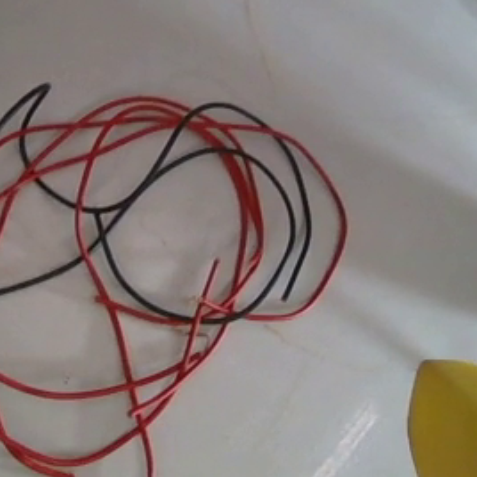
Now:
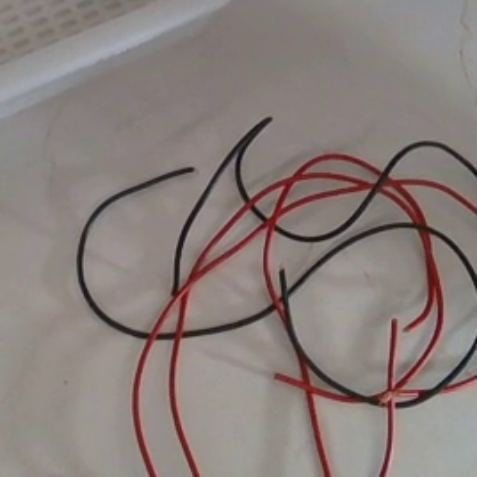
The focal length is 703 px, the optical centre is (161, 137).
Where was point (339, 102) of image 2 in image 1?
[127, 64]
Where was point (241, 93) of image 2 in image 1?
[22, 61]
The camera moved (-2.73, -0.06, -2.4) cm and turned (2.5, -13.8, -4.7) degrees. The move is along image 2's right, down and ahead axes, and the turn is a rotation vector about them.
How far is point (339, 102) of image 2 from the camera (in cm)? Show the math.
Match in image 1: (127, 64)
Lens distortion: small
With the camera's turn undone = (127, 64) rotated by (-2.5, 13.8, 4.7) degrees = (303, 98)
Disparity in x = 303 − 339 = -36 px
Pixels from centre = 303 − 161 = 142 px
Depth = (focal length × move right − pixels from centre × move ahead) / disparity = (703 × (-2.73) − 142 × (-2.4)) / (-36) = (-1919.19 − (-340.8)) / (-36) = -1578.39 / (-36) = 43.8 cm
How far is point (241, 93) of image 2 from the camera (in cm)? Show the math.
Match in image 1: (22, 61)
Lens distortion: small
With the camera's turn undone = (22, 61) rotated by (-2.5, 13.8, 4.7) degrees = (198, 89)
Disparity in x = 198 − 241 = -43 px
Pixels from centre = 198 − 161 = 37 px
Depth = (focal length × move right − pixels from centre × move ahead) / disparity = (703 × (-2.73) − 37 × (-2.4)) / (-43) = (-1919.19 − (-88.8)) / (-43) = -1830.39 / (-43) = 42.6 cm
